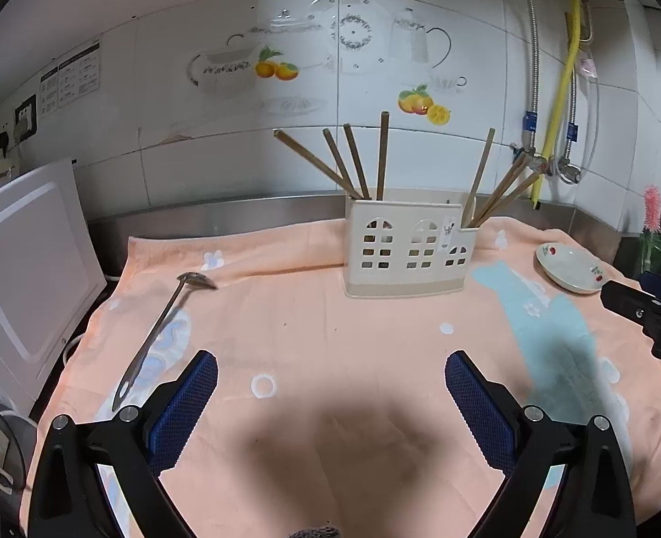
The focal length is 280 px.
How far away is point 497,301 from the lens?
15.33 inches

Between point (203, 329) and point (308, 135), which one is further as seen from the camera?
point (308, 135)

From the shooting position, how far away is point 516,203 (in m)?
0.49

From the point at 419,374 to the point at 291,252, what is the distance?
26.2 cm

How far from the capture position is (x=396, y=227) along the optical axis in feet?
1.12

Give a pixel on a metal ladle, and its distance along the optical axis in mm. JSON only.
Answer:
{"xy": [159, 330], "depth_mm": 311}

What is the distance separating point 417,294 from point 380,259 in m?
0.09

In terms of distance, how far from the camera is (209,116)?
0.36 metres

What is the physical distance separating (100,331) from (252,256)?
26.9 cm

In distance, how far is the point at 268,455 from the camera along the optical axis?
20.0 cm

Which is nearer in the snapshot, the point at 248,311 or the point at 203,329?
the point at 203,329

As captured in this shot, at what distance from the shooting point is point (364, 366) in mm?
292

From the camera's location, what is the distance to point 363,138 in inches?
16.52

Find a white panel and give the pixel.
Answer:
(21, 270)

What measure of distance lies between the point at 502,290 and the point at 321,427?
0.37 m

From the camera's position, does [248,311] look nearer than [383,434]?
No

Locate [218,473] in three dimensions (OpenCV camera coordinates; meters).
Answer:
(-0.094, 0.171, 0.178)

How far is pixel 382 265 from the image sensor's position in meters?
0.37

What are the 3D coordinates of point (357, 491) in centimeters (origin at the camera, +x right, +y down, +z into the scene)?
(2.2, 17.7, 17.4)
